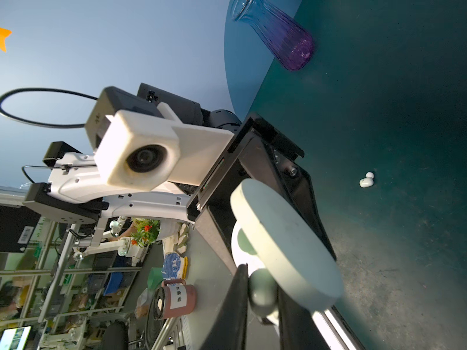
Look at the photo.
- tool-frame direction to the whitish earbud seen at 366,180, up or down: down
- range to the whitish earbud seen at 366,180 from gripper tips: 12.3 in
